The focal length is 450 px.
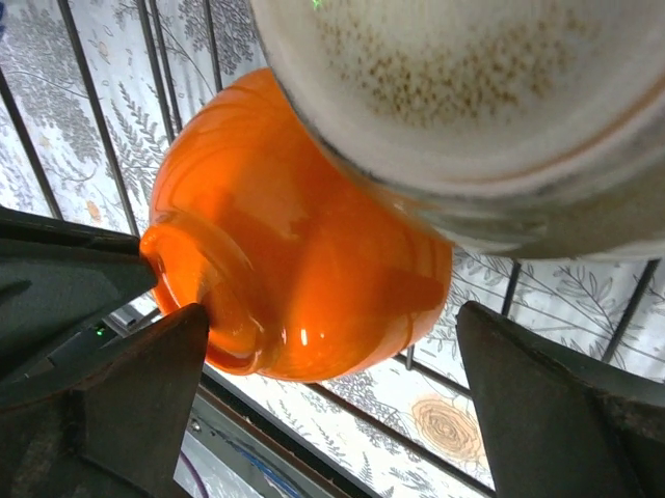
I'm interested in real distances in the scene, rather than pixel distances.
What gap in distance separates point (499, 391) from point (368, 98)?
0.271 ft

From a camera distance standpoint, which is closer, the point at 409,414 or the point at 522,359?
the point at 522,359

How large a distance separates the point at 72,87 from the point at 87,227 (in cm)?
20.2

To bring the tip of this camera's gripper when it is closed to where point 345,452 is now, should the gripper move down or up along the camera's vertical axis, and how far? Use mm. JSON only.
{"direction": "down", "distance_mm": 119}

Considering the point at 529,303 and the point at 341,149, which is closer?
the point at 341,149

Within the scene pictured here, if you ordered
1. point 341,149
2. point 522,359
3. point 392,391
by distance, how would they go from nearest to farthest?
point 341,149 < point 522,359 < point 392,391

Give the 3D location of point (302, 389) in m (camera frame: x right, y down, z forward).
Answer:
(-0.020, 0.093, 0.296)

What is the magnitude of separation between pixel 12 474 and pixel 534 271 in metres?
0.149

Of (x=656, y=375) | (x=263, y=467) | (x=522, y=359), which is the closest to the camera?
(x=522, y=359)

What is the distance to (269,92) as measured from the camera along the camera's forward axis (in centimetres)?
13.4

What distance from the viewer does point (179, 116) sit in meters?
0.238

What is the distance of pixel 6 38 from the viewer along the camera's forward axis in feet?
1.053

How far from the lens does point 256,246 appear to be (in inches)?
4.69

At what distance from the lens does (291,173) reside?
119 mm

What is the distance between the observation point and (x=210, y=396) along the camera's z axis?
408mm

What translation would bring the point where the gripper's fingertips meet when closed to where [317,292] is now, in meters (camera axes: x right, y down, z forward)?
(-0.004, -0.008, -0.028)

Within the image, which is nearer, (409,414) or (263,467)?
(409,414)

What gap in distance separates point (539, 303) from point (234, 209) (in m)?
0.111

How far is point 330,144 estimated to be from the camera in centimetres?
7.1

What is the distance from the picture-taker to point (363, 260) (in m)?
0.122

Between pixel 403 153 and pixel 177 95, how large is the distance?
0.200m

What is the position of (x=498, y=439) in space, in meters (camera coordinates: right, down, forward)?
(0.042, 0.048, 0.112)

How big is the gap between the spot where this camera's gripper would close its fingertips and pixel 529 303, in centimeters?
7.2

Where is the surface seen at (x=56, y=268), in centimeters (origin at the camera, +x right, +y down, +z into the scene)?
(-7.8, 0.5, 12.6)

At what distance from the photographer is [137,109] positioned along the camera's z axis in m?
0.260

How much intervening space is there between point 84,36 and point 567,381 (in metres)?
0.296

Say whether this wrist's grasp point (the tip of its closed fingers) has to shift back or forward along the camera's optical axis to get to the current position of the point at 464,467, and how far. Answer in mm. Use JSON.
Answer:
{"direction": "forward", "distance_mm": 81}
